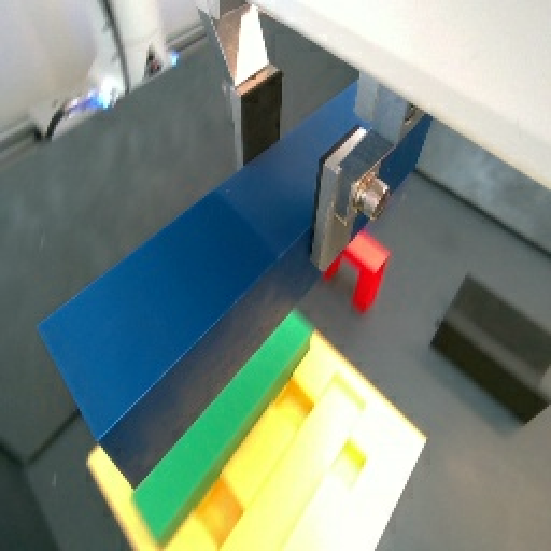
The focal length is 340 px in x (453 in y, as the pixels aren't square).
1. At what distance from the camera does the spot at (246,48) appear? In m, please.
0.140
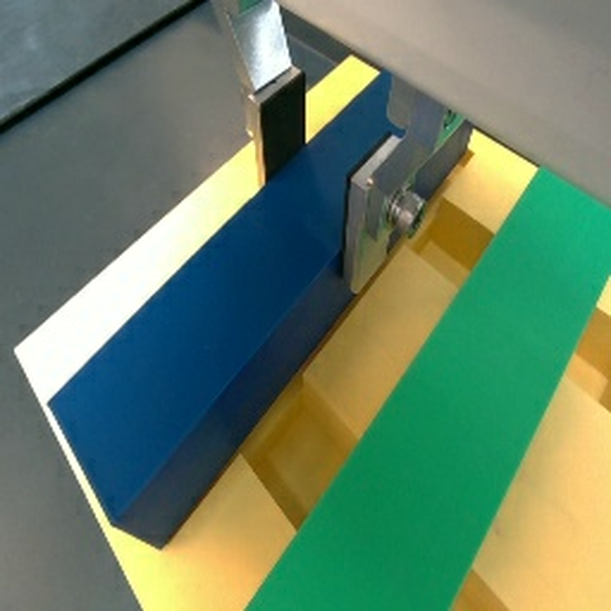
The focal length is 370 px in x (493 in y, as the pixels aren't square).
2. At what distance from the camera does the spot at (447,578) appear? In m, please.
0.092
